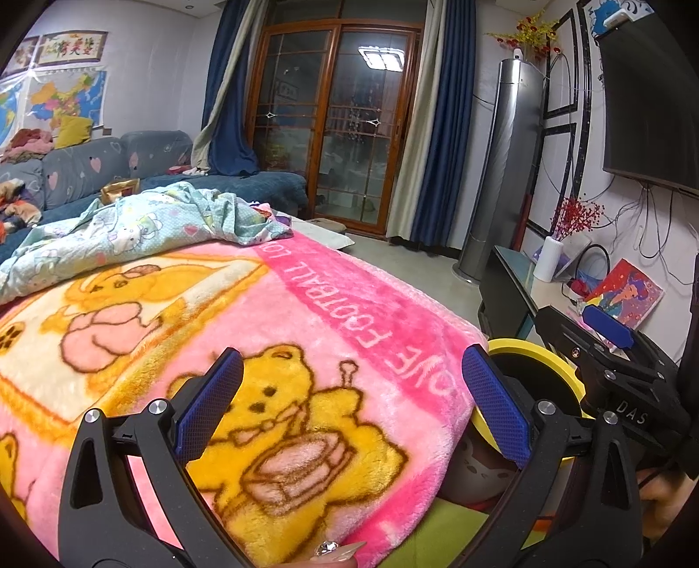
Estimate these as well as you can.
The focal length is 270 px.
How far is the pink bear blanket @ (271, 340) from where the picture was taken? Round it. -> 30 cm
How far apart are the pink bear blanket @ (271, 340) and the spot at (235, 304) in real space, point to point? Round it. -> 9 cm
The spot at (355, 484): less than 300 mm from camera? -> Yep
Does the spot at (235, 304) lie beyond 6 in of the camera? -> Yep
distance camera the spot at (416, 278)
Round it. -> 186 cm
